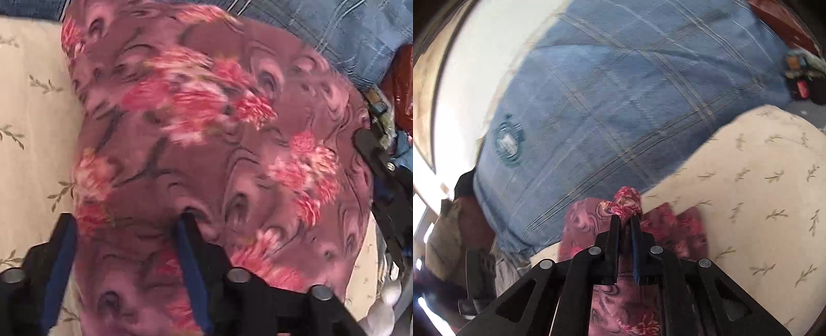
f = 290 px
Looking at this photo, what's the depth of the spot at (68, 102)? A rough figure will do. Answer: 0.18 m
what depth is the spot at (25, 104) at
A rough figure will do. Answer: 0.16 m
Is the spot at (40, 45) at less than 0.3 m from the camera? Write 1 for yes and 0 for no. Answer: 1
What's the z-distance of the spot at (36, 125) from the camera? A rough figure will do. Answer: 0.16 m
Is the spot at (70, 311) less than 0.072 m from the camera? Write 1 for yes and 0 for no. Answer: 0
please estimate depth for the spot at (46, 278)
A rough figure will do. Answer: 0.07 m
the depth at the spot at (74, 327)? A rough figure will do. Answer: 0.14 m
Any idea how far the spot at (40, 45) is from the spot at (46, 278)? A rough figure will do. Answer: 0.19 m
